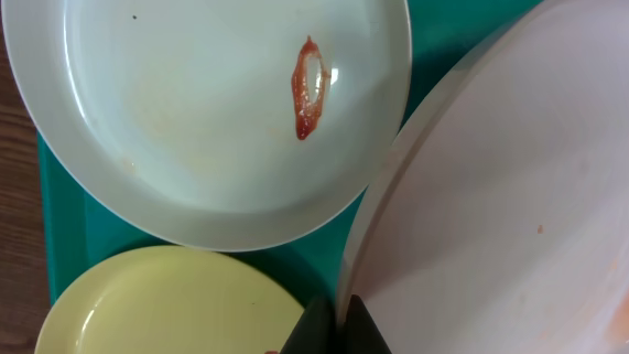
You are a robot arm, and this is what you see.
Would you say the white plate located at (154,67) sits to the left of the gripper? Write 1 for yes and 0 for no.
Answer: 1
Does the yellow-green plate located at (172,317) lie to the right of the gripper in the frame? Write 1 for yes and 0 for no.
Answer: 0
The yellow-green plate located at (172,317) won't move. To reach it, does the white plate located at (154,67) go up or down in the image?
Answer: down
